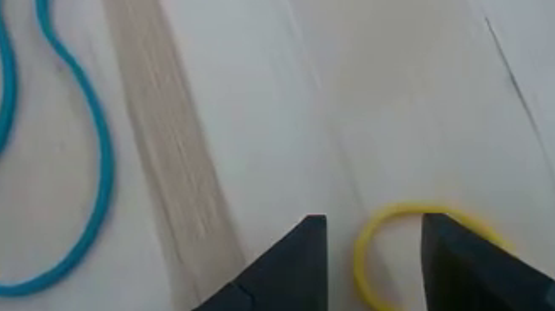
Q: Please report the distance between the lens and the spot at [346, 208].
(A) 18.9 centimeters (B) 12.1 centimeters
A: B
Q: Please report the distance between the lens and the spot at [190, 146].
(A) 40.9 centimeters (B) 12.6 centimeters (C) 18.7 centimeters (D) 27.6 centimeters
A: B
Q: Please report the distance between the lens and the spot at [117, 239].
(A) 12.0 centimeters (B) 22.2 centimeters
A: A
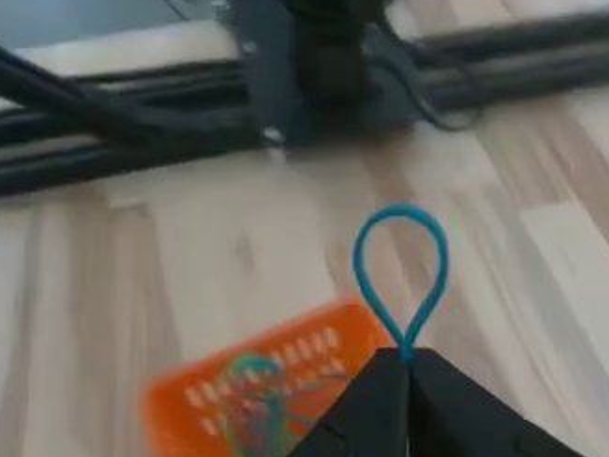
Q: Please report the distance between the lens and the spot at [492, 117].
(A) 11.1 centimeters (B) 45.2 centimeters (C) 22.4 centimeters (D) 5.5 centimeters
A: B
Q: Please report the distance between the lens and the spot at [32, 402].
(A) 33.1 centimeters (B) 21.9 centimeters (C) 14.4 centimeters
A: A
Q: Please report the distance between the lens and the spot at [593, 335].
(A) 32.4 centimeters (B) 14.8 centimeters
A: A
